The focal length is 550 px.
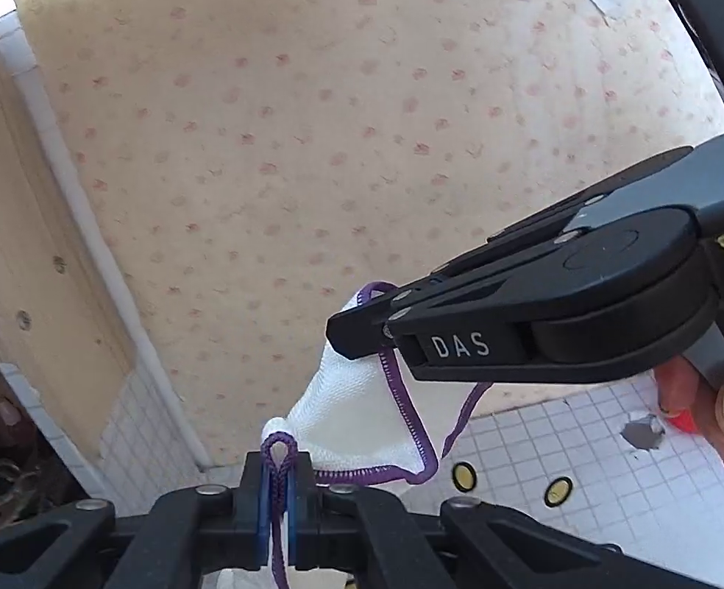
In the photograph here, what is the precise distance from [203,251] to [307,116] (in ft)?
0.381

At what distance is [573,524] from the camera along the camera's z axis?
1.245 feet

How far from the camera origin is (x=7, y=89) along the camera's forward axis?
273 millimetres

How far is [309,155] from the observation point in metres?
0.338

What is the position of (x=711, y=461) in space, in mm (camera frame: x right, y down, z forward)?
(314, 136, 394)

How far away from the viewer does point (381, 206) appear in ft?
1.180

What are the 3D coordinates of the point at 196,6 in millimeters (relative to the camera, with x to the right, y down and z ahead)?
(-93, -175, 285)

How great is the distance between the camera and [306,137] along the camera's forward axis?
33.3 centimetres

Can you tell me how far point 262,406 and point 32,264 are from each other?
0.237m

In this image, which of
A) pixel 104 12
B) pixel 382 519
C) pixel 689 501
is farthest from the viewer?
pixel 689 501

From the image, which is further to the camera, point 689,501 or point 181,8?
point 689,501

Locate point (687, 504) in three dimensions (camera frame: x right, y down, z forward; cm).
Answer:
(27.4, 16.1, 36.6)

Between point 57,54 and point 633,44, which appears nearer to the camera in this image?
point 57,54

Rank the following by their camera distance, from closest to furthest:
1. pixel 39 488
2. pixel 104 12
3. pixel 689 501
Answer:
pixel 104 12 → pixel 39 488 → pixel 689 501

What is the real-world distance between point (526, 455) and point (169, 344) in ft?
1.028

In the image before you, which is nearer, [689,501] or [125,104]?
[125,104]

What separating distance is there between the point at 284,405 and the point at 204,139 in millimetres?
235

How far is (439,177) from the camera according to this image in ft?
1.157

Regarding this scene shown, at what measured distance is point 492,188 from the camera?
1.196 ft

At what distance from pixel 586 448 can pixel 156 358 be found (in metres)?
0.374

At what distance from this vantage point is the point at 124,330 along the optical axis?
1.275ft

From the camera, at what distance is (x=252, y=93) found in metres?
0.316

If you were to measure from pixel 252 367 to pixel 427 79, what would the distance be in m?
0.254
